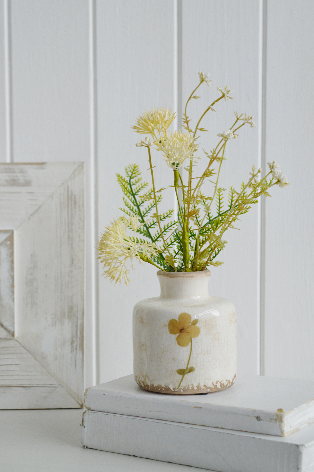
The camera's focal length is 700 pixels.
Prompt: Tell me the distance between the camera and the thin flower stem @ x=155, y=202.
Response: approx. 0.644 meters

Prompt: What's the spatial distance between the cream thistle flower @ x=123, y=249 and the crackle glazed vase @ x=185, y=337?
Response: approx. 0.096 meters

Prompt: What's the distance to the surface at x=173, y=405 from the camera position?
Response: approx. 0.608 meters

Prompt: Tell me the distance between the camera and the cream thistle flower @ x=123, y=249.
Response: approx. 0.625 meters

